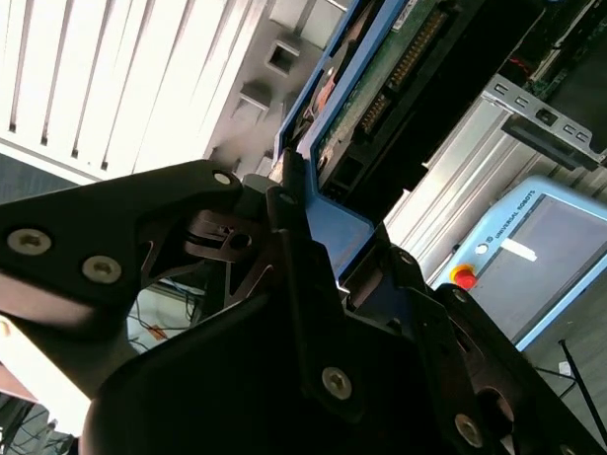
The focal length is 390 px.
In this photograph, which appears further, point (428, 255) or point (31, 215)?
point (428, 255)

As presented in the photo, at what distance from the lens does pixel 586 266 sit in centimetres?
59.5

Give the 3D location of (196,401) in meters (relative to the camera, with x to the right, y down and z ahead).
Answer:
(-0.016, 0.026, 0.059)

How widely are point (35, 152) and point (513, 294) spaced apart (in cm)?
72.7

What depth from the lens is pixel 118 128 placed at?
19.62 inches

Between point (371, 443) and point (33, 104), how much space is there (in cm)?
57.6

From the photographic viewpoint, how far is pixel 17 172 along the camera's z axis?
4.625 ft

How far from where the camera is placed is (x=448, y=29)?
11.0 centimetres

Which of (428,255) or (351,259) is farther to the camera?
(428,255)

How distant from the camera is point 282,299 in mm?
81

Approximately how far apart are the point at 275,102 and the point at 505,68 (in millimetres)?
257

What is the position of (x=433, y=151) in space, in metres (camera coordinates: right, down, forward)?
(0.042, -0.024, 0.126)

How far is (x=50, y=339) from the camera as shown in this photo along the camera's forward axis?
2.53 inches

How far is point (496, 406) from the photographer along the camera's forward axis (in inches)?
3.92

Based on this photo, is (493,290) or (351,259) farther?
(493,290)

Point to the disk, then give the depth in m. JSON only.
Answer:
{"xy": [393, 62], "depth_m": 0.120}

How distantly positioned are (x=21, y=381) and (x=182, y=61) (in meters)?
0.458

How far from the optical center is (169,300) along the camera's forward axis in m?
1.532
